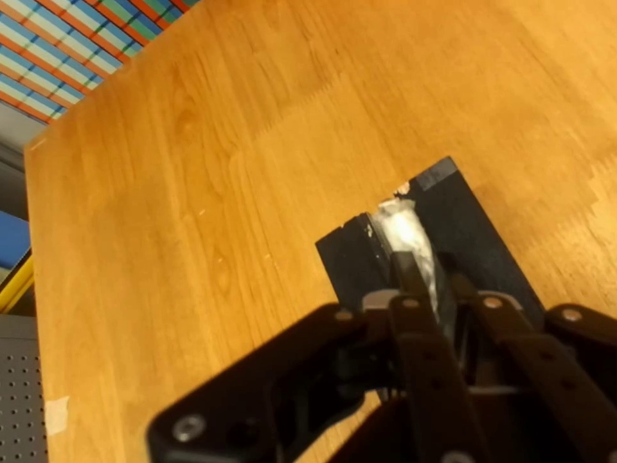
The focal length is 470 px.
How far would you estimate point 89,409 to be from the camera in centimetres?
33.5

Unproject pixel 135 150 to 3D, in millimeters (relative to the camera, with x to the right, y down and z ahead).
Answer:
(-137, -64, 386)

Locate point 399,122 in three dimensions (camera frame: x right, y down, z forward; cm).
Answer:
(5.2, -6.3, 26.8)

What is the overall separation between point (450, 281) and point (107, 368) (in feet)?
0.917

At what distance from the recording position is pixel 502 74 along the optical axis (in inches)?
9.57

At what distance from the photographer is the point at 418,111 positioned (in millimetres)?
264

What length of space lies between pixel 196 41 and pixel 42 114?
48.2 centimetres

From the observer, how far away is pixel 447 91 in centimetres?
25.7

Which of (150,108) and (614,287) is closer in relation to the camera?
(614,287)

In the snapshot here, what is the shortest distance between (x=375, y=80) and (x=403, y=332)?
21.2cm

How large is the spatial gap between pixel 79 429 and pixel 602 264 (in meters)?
0.339

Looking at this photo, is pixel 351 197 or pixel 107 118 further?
pixel 107 118

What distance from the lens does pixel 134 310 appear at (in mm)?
340

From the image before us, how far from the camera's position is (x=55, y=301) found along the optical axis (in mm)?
387

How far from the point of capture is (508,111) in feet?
0.776

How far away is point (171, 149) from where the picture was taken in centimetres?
36.5

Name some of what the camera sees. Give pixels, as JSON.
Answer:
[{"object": "white twisted rope", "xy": [409, 237]}]
